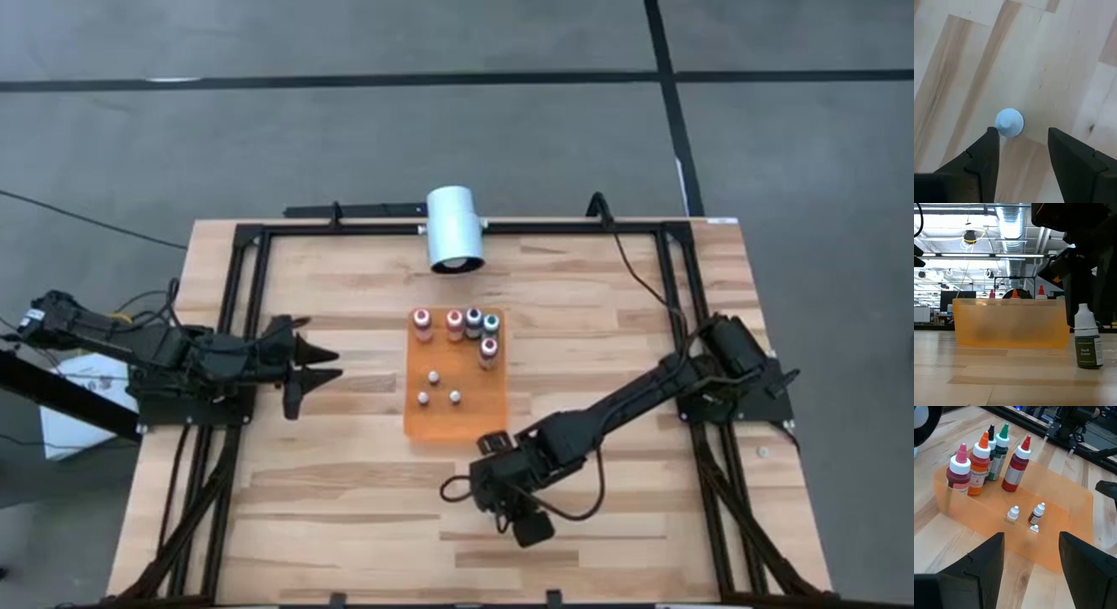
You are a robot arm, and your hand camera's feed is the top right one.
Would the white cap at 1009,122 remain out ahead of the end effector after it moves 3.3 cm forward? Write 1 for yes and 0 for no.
0

